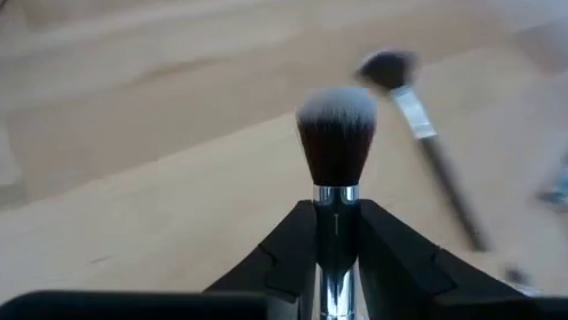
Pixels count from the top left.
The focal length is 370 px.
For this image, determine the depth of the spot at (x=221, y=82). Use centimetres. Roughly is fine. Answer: 23 cm.
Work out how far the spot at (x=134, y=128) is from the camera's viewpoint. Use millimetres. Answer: 209 mm.
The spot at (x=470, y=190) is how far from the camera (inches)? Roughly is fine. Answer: 10 in.
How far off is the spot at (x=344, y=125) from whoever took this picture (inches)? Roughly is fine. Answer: 4 in.
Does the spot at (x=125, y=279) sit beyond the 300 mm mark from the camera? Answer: No.
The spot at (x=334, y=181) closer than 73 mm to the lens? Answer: No.
